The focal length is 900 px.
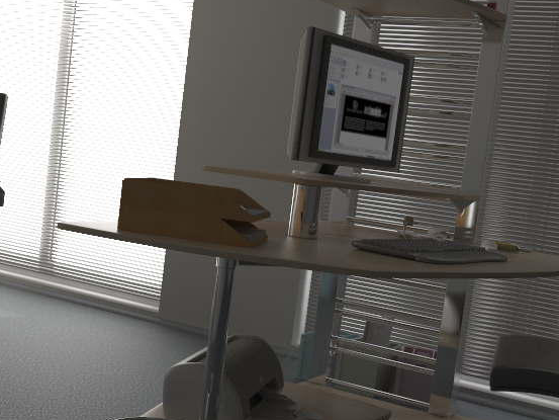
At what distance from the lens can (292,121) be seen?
2584mm

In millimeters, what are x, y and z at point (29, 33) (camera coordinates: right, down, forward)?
(-1456, -1024, 5254)

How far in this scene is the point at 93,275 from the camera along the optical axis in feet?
16.7

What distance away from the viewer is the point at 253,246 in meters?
2.01

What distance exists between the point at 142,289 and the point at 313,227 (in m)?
2.68

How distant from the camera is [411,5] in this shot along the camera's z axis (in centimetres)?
286

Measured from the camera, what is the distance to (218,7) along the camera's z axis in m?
4.50

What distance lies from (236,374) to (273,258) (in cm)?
41

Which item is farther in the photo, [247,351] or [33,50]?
[33,50]

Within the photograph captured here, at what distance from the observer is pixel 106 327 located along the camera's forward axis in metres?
4.40

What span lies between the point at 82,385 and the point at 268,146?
1.56m

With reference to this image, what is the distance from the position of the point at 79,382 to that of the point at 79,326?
39.4 inches

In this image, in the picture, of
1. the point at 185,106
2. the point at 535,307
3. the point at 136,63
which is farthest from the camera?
the point at 136,63

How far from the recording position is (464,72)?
13.0ft

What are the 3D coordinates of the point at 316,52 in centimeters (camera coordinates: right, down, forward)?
(11, -45, 256)

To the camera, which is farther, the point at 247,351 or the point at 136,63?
the point at 136,63

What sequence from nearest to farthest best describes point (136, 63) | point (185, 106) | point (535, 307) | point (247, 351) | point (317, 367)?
point (247, 351) < point (317, 367) < point (535, 307) < point (185, 106) < point (136, 63)

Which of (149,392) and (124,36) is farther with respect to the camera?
(124,36)

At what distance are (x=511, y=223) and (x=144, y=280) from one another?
2001 millimetres

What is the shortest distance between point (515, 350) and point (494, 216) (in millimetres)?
1764

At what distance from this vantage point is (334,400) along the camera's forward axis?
2.50 metres

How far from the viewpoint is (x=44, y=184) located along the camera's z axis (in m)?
5.31

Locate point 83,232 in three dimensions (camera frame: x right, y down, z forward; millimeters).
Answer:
(-434, 49, 1975)
